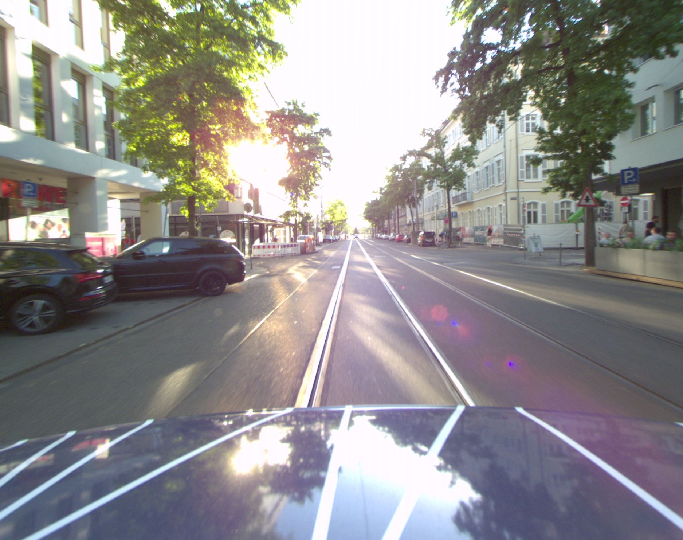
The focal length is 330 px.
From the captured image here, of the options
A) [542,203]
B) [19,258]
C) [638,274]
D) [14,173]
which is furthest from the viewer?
[542,203]

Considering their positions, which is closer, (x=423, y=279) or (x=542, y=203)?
(x=423, y=279)

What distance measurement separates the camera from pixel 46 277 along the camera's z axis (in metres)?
6.25

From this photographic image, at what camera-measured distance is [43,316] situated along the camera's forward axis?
6263 mm

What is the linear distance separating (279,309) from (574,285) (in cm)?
868

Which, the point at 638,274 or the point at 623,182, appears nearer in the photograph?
the point at 638,274

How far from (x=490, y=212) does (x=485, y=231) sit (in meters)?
2.15

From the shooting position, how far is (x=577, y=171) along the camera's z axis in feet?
41.7

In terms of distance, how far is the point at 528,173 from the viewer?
27864mm

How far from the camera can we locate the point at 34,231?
44.4 feet

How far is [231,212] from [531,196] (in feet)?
85.2

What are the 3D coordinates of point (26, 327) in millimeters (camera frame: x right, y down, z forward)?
(-5450, 965, 6024)

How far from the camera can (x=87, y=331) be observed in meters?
6.99

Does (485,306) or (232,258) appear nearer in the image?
(485,306)

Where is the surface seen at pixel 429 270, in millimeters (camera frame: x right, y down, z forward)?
(3904, 13, 14492)

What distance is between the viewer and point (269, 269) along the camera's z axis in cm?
1820

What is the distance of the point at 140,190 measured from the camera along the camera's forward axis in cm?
1431

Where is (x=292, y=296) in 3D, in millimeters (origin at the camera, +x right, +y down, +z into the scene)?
(-1370, 713, 9567)

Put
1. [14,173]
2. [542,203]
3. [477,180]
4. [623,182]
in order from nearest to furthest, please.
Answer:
[14,173] < [623,182] < [542,203] < [477,180]

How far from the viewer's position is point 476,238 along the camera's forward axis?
3438 cm

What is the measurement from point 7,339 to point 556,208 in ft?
109

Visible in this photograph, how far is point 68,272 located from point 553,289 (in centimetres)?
1150

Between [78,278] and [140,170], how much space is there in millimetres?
9842
